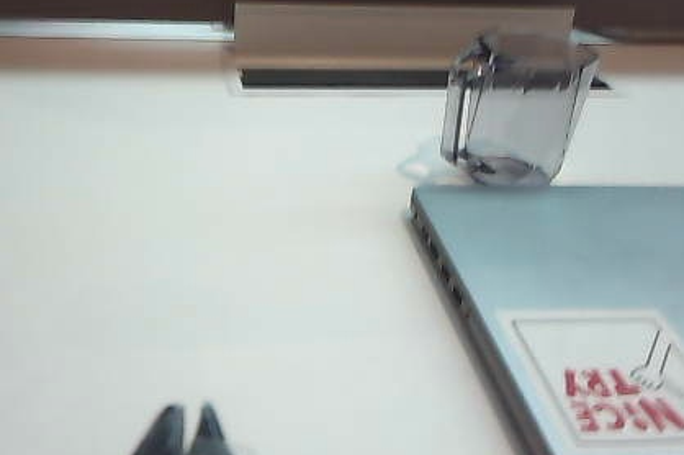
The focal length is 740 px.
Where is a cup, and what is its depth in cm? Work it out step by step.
Position in the image: (517, 110)
Endpoints: (446, 101), (579, 115)
Apparent span = √((579 - 446)² + (115 - 101)²) = 134 px
Real span ≈ 9.1 cm
Depth = focal length × real span / apparent span = 740 × 9.1 / 134 = 50.3 cm
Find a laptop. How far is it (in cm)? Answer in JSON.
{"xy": [617, 316], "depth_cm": 39.3}
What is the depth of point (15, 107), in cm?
63.5
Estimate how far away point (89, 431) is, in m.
0.333
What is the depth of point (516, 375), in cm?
35.1
